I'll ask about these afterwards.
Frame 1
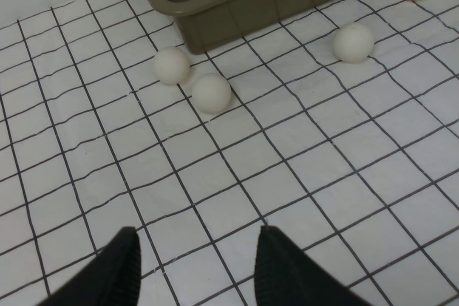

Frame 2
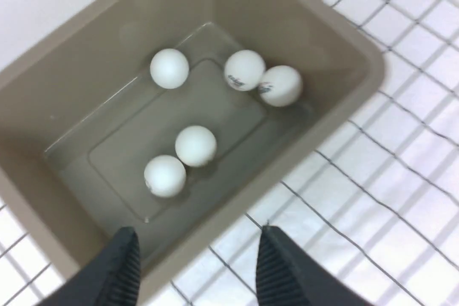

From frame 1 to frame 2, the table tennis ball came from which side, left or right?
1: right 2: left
1

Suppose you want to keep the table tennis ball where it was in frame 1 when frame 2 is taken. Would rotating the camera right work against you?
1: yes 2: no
1

